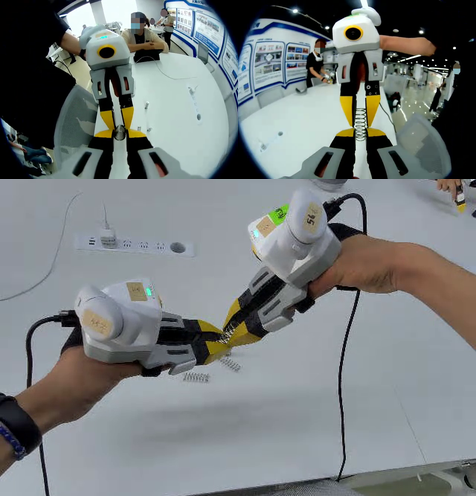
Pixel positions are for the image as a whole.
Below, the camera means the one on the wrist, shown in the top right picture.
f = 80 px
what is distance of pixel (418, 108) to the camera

Approximately 2288 millimeters.

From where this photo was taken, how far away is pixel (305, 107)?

I'd estimate 550 millimeters.

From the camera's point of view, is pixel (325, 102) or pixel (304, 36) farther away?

Pixel (304, 36) is further.

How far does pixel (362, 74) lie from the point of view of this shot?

I'd estimate 145 millimeters.

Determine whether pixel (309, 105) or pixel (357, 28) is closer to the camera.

Pixel (357, 28), I think.

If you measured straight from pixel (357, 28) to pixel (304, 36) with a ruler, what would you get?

Looks like 2761 millimeters.

